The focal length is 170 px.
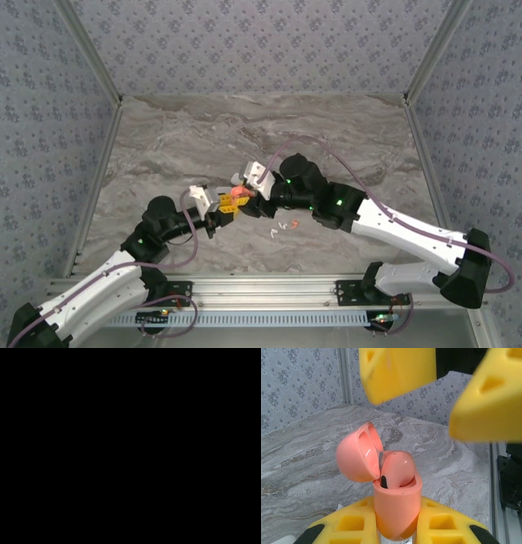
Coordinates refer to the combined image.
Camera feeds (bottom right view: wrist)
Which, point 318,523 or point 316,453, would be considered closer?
point 318,523

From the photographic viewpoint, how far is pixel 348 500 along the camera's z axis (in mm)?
358

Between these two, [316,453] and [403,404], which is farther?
[403,404]

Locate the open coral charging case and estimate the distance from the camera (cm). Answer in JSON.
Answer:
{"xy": [396, 502], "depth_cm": 6.3}

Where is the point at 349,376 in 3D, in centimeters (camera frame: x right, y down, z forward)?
(-21.6, -36.1, 86.3)

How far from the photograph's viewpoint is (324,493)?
37.1cm

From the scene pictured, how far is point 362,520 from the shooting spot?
68 mm

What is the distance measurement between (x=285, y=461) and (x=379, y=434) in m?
0.30

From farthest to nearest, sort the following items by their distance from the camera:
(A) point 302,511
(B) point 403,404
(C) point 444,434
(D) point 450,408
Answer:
(B) point 403,404
(D) point 450,408
(C) point 444,434
(A) point 302,511

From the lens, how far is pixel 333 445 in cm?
53.8

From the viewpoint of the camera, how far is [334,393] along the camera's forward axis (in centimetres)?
85.3

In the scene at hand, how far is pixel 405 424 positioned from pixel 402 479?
2.038 feet

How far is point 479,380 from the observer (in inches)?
1.88

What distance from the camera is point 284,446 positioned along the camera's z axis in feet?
1.70

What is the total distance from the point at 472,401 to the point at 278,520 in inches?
15.23

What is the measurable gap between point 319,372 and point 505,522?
32.82 inches

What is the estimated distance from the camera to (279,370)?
1.927 feet

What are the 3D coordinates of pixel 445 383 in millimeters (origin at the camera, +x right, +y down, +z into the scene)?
(223, -259, 681)
